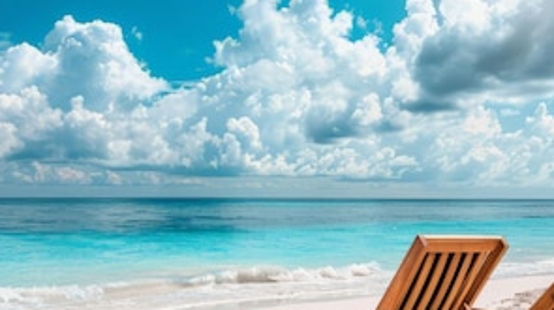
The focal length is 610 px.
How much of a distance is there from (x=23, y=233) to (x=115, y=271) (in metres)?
18.8

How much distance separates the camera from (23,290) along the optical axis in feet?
39.9

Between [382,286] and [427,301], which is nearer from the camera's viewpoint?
[427,301]

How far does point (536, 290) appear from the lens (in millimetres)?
10497

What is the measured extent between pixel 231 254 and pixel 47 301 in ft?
34.8

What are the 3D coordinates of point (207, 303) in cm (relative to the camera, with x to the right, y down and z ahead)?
(-118, 251, 1021)

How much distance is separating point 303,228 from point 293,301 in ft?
96.4

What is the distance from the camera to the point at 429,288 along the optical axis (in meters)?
3.99

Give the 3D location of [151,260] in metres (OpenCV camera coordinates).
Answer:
(-3.98, 3.33, 18.99)

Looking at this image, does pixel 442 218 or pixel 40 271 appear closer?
pixel 40 271

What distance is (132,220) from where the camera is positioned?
157ft

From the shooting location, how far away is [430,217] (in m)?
63.1

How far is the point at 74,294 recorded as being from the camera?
39.6 feet

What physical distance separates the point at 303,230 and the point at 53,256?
1941 cm

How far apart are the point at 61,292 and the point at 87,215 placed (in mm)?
49838

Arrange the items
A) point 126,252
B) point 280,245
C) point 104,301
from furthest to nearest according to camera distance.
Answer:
point 280,245 → point 126,252 → point 104,301

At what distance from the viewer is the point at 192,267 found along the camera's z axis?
17.0m

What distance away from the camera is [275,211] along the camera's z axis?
75.9m

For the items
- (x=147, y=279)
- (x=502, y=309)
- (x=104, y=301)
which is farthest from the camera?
(x=147, y=279)

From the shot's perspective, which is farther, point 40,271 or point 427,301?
point 40,271

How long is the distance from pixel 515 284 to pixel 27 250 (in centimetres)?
1777

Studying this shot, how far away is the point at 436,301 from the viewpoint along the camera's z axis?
161 inches

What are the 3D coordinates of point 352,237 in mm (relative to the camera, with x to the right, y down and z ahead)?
(3705, 4161, 30607)
